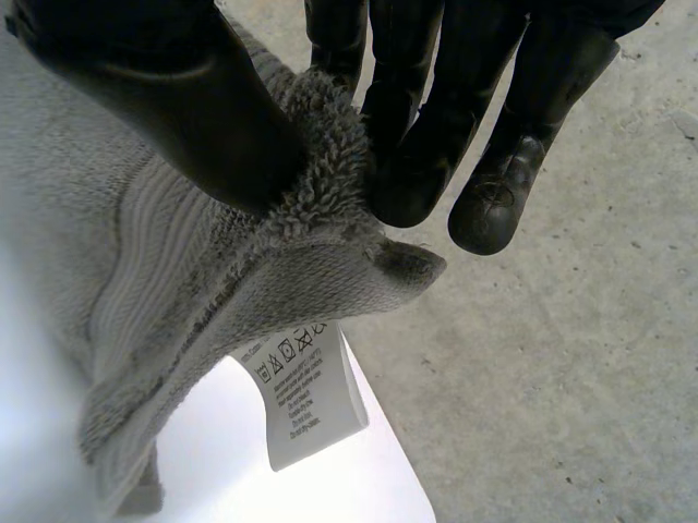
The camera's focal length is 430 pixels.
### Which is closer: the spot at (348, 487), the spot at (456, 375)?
Comparing the spot at (348, 487) and the spot at (456, 375), the smaller distance from the camera belongs to the spot at (348, 487).

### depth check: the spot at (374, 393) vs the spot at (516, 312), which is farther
Checking the spot at (374, 393) against the spot at (516, 312), the farther from the camera turns out to be the spot at (374, 393).

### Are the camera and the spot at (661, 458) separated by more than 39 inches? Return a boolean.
false

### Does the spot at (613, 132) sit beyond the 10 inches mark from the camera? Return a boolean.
true

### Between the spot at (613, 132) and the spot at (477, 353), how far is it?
The real-world distance between the spot at (477, 353) and the spot at (613, 132) is approximately 14.3 inches.

